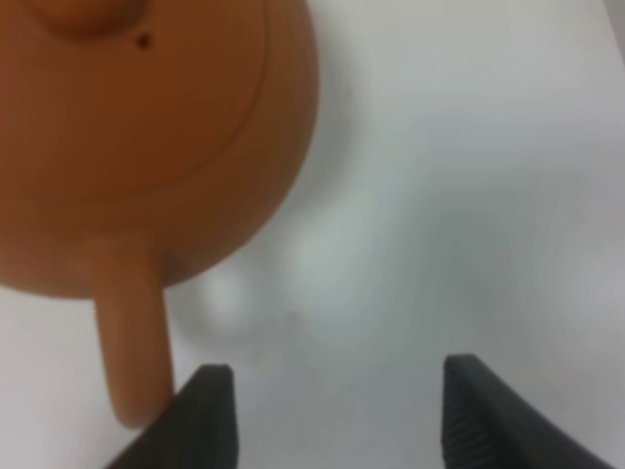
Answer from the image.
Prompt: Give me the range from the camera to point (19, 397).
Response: around 158 mm

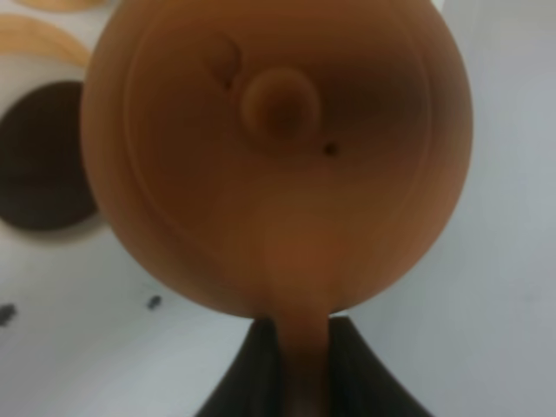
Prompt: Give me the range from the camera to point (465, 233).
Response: around 396 mm

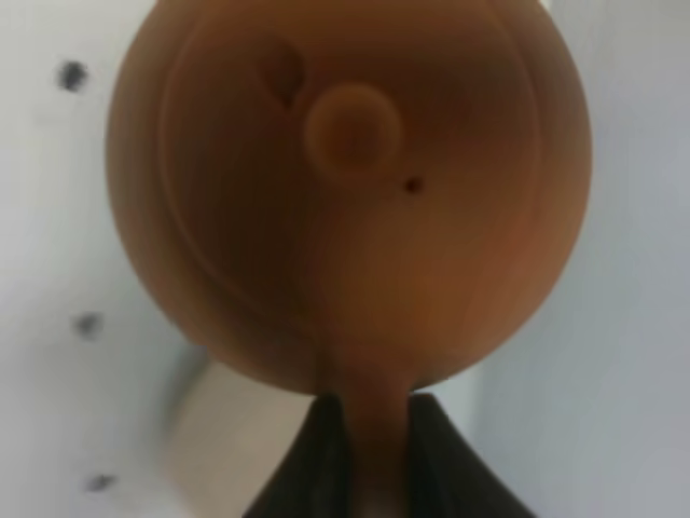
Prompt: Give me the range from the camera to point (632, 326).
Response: around 402 mm

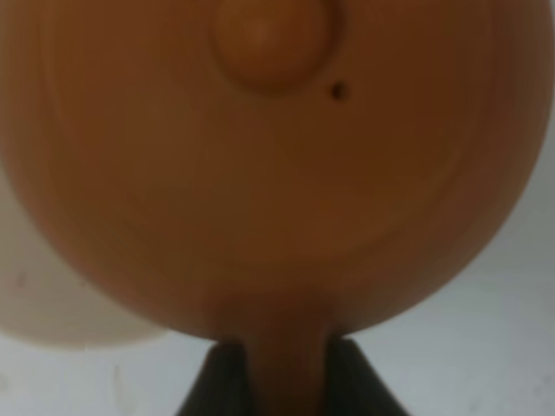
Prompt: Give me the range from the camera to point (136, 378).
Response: around 229 mm

